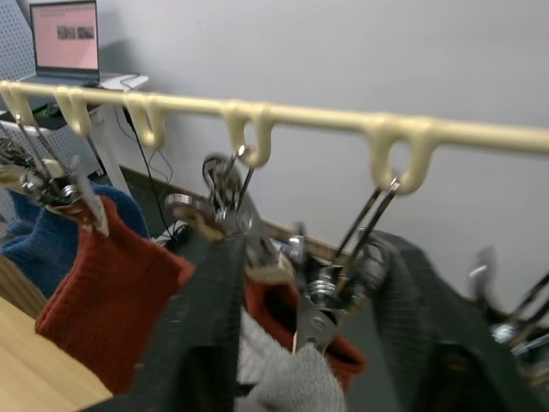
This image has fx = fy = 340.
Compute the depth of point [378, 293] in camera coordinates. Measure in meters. In camera coordinates, point [378, 293] has a depth of 0.09 m.
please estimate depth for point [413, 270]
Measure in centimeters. From the lens, point [413, 270] is about 8 cm away.
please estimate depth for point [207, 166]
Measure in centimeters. The distance from the camera to point [207, 166] is 12 cm.
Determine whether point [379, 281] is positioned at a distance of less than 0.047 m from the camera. no
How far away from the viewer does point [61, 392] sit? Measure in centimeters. In camera coordinates, point [61, 392] has a depth of 30 cm.
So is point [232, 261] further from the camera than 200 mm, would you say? no
